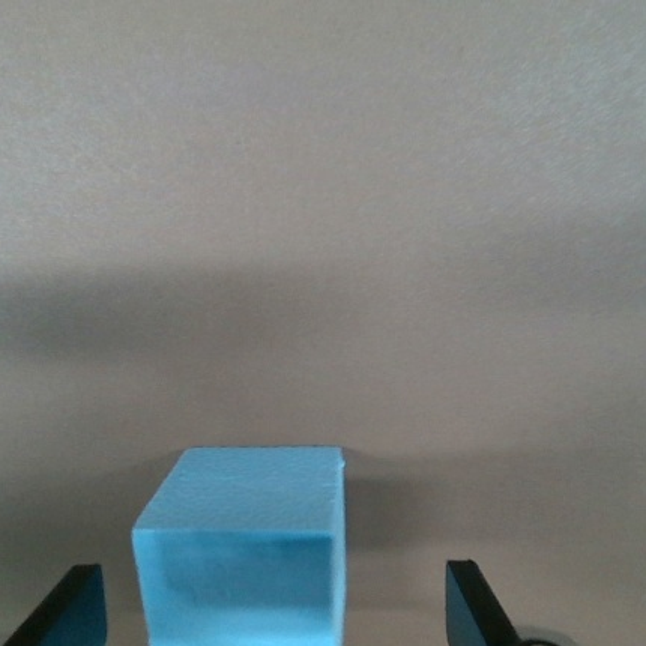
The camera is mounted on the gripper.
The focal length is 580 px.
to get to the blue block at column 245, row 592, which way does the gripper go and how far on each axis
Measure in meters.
0.008 m to the left; 0.003 m down; 0.005 m back

